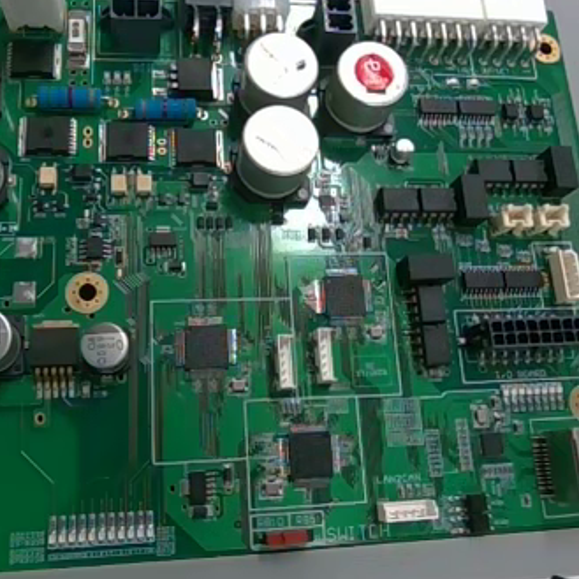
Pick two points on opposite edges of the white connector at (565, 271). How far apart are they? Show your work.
Real size ≈ 1.3 cm
Edges: (562, 250), (571, 302)
Apparent size = √((571 − 562)² + (302 − 250)²) = 53 px
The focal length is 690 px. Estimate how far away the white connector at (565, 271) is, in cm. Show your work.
Distance = focal length × real size ÷ apparent size = 690 × 1.3 ÷ 53 = 16.9 cm
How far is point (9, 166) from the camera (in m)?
0.16
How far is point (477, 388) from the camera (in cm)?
16.4
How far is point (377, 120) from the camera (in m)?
0.17
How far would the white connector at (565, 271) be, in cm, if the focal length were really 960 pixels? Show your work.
Distance = focal length × real size ÷ apparent size = 960 × 1.3 ÷ 53 = 23.5 cm
